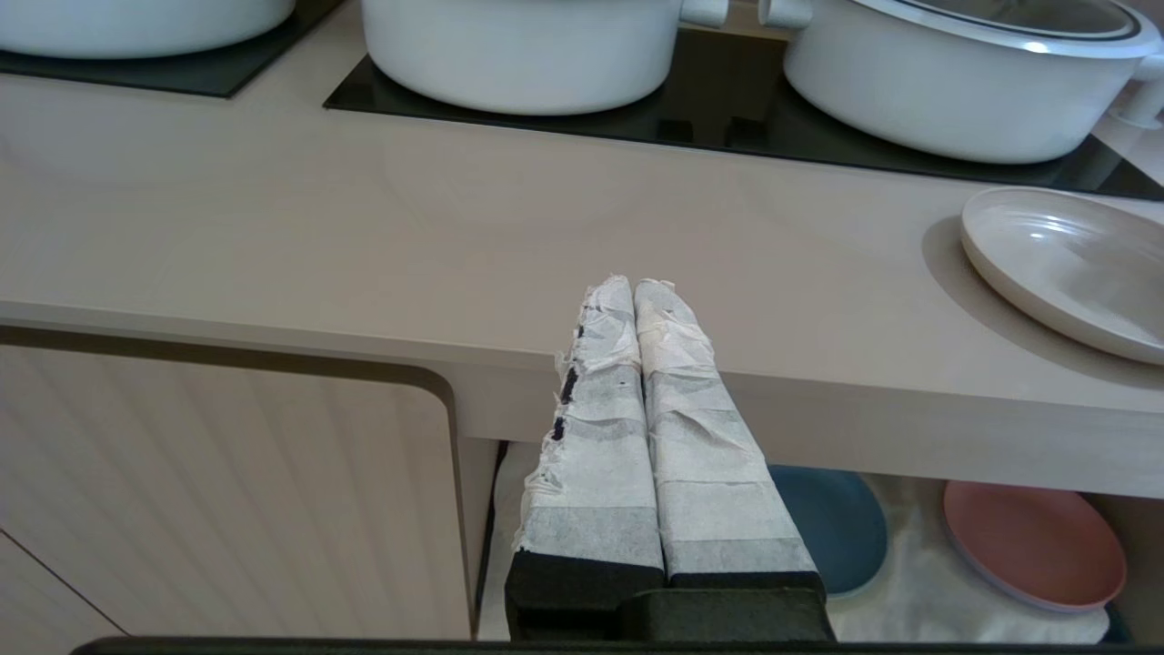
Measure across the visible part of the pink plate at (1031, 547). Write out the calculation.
Physical size ≈ 20.2 cm
Opposite edges: (953, 541), (1124, 556)
Apparent size = √((1124 - 953)² + (556 - 541)²) = 172 px
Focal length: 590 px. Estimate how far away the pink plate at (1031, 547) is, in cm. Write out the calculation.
Distance = focal length × physical size / apparent size = 590 × 20.2 / 172 = 69.3 cm
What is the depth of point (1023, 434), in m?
0.368
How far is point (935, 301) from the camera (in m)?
0.406
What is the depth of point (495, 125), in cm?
53.1
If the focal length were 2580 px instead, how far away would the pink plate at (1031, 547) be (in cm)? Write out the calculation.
Distance = focal length × physical size / apparent size = 2580 × 20.2 / 172 = 303.0 cm
